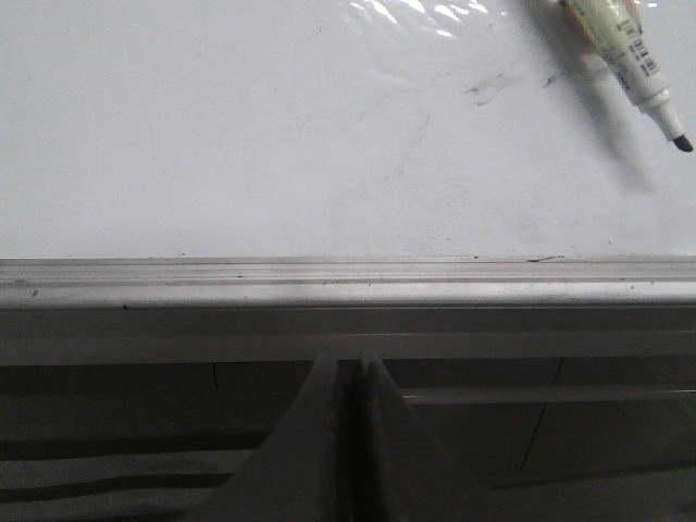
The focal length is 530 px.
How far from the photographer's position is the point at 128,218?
20.8 centimetres

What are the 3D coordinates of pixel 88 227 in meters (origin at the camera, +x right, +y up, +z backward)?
(-0.099, 0.004, -0.207)

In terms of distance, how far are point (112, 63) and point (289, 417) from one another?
0.180m

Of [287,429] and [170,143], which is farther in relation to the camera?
[170,143]

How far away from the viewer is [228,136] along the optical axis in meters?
0.215

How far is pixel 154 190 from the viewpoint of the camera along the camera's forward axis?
21.0cm

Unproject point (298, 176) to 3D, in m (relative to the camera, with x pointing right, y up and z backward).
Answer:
(-0.020, 0.025, -0.216)

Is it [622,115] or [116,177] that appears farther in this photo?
[622,115]

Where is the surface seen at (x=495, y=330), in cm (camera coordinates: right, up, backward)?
(6.0, -3.7, -21.9)

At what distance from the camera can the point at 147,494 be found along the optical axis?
287mm

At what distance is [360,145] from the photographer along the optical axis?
0.220 meters

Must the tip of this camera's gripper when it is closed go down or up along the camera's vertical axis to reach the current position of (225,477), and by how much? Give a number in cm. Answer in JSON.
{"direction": "down", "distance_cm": 9.2}

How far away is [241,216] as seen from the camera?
21.3cm

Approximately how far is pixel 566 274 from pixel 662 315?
0.142 ft

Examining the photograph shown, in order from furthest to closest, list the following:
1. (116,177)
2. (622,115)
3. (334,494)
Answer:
(622,115) > (116,177) > (334,494)

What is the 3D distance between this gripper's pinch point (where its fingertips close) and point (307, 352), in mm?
103

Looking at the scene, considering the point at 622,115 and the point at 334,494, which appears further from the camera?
the point at 622,115

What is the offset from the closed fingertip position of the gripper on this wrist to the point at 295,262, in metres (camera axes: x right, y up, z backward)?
(-0.021, 0.024, -0.097)

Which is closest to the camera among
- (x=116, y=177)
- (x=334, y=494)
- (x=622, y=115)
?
(x=334, y=494)

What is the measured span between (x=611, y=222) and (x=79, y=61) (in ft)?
0.737

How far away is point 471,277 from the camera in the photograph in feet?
0.714

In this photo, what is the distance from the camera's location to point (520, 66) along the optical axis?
0.229 m

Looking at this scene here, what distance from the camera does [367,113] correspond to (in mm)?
221

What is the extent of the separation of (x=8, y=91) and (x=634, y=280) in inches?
10.23

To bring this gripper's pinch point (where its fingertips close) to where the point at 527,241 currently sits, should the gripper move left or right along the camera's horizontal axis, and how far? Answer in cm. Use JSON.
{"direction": "right", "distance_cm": 7.5}

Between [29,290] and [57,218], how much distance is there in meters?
0.029

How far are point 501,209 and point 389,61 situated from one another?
0.077 m
